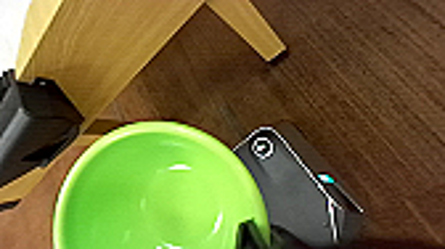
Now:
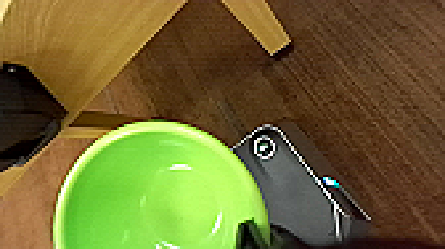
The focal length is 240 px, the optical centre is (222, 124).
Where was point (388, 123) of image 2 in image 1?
[380, 122]
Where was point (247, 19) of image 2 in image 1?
[243, 30]
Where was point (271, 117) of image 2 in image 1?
[270, 120]
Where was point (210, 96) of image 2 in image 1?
[212, 102]
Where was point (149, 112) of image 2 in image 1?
[154, 119]
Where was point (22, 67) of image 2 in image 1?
[50, 81]
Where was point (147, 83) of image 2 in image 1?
[151, 91]
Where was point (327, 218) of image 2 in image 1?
[322, 212]
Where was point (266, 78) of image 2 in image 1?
[264, 83]
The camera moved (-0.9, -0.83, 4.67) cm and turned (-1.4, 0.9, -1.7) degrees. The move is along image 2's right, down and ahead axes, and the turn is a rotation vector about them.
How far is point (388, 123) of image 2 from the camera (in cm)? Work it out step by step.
In image 1: (380, 122)
Lens distortion: small
Without the rotation = (380, 122) rotated by (1.4, -0.9, 1.7) degrees = (375, 121)
Parallax in x = 375 − 388 = -13 px
Pixels from centre = 375 − 222 = 153 px
Depth = (focal length × move right − pixels from centre × move ahead) ÷ parallax = (240 × (-0.9) − 153 × 4.67) ÷ (-13) = (-216 − 714.51) ÷ (-13) = -930.51 ÷ (-13) = 71.6 cm
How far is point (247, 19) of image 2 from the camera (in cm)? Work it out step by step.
In image 1: (243, 30)
Lens distortion: small
Without the rotation = (243, 30) rotated by (1.4, -0.9, 1.7) degrees = (242, 24)
Parallax in x = 242 − 247 = -5 px, too small to triangulate
Estimated depth ≈ 62.1 cm
